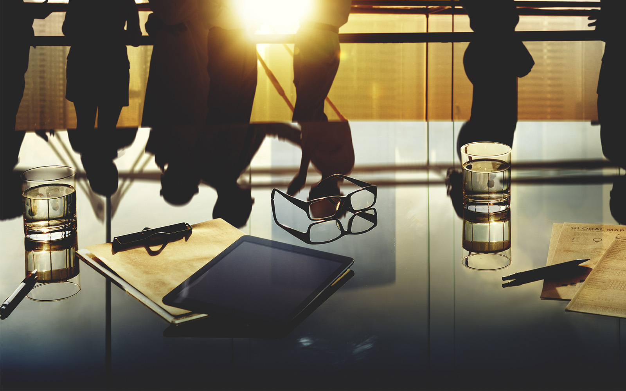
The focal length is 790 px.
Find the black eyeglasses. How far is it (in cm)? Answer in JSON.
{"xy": [335, 201], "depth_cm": 116.0}
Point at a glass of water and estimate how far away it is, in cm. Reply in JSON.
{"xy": [49, 203], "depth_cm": 102.9}
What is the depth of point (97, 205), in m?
1.17
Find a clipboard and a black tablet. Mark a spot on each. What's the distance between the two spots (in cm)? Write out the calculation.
Clipboard: pixel (161, 265), depth ≈ 92.8 cm
Black tablet: pixel (260, 281), depth ≈ 87.7 cm
Difference in the image plane ≈ 12.0 cm
Depth difference = 92.8 - 87.7 = 5.1 cm
Straight-line distance = √(difference in the image plane² + depth difference²) = √(12.0² + 5.1²) = 13.0 cm
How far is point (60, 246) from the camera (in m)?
1.01
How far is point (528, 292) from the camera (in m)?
0.88
